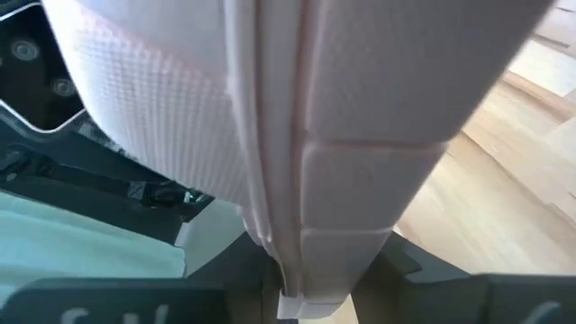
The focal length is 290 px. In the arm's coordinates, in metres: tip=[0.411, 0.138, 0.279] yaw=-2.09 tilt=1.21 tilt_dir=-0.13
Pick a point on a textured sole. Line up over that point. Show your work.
Textured sole: pixel (292, 103)
Going straight down, the gripper lands at: (516, 322)
Gap right in the picture ≈ 0.040 m, ignoring height (the point only appears left of the landing spot because of the viewpoint)
Gap up in the picture ≈ -0.017 m, ignoring height (the point only appears above the landing spot because of the viewpoint)
Picture right, in the arm's axes = (cos(yaw), sin(yaw)) = (cos(-2.09), sin(-2.09)) = (-0.496, -0.868)
Picture up, in the arm's axes = (-sin(yaw), cos(yaw)) = (0.868, -0.496)
Move = gap right × picture right + gap up × picture up = 0.040 × (-0.496, -0.868) + (-0.017) × (0.868, -0.496) = (-0.035, -0.026) m
Target = tip + move = (0.411, 0.138) + (-0.035, -0.026) = (0.376, 0.112) m
Distance to move = √((-0.035)² + (-0.026)²) = 0.044 m
Lined up already (within 0.02 m)? 0.044 ≥ 0.02, so no
